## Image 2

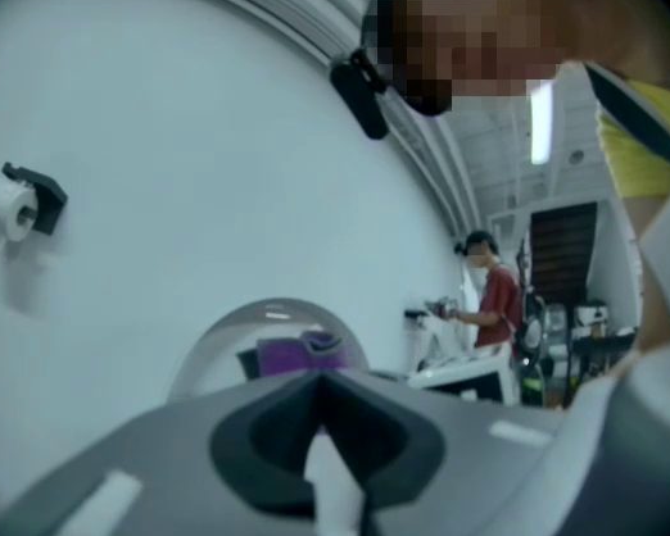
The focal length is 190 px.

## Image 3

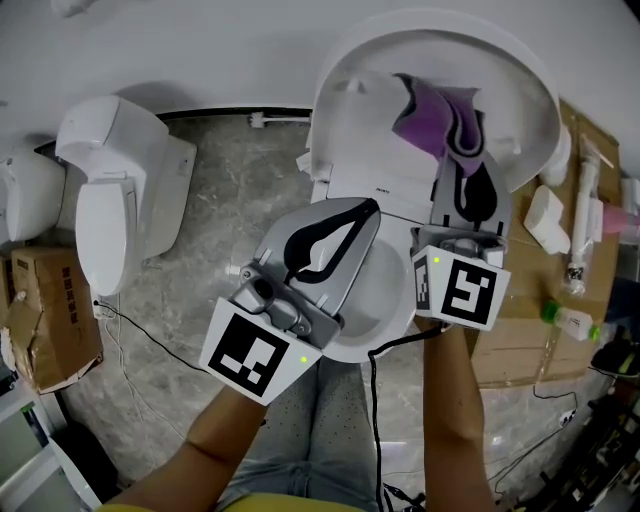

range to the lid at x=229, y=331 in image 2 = 231 millimeters.
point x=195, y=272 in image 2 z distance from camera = 406 millimeters.
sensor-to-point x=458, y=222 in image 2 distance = 2808 millimeters.
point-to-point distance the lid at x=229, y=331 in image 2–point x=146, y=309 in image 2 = 282 millimeters.
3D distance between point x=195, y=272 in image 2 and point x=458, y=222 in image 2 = 3423 millimeters.
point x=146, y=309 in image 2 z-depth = 310 millimeters.
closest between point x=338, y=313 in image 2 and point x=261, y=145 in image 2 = Point x=261, y=145 in image 2.
